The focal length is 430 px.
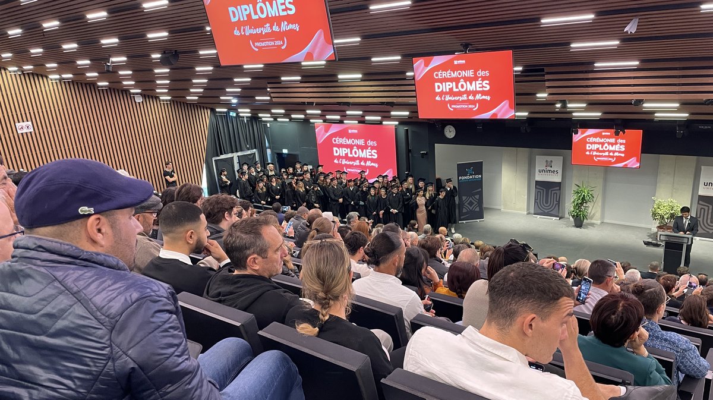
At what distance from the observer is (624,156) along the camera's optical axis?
371 inches

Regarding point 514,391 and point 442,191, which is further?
point 442,191

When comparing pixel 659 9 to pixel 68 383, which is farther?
pixel 659 9

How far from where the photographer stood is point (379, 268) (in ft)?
10.1

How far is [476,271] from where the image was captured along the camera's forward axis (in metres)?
3.40

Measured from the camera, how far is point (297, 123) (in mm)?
16328

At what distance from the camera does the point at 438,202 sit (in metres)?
11.6

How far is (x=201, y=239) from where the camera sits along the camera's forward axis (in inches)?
113

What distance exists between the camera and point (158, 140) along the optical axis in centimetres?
1472

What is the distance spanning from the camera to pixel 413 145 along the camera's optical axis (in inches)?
528

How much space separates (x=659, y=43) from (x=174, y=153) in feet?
46.5

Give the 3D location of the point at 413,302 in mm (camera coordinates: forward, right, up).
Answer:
(2674, 355, -633)

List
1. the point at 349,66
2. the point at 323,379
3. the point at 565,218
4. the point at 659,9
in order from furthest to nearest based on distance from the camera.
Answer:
the point at 565,218
the point at 349,66
the point at 659,9
the point at 323,379

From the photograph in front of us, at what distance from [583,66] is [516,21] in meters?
2.35

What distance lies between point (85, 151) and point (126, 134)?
1.35m

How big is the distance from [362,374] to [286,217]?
5.84 meters

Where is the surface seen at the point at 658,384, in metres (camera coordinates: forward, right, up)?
(2.12, 1.48, -0.91)

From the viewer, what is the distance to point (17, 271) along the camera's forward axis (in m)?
1.03

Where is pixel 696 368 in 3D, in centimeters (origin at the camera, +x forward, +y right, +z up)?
(258, 203, -101)

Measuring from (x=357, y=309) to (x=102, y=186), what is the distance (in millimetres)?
1587

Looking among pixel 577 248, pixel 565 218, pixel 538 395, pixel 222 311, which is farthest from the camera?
pixel 565 218

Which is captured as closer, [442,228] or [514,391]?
[514,391]

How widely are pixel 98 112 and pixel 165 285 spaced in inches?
571
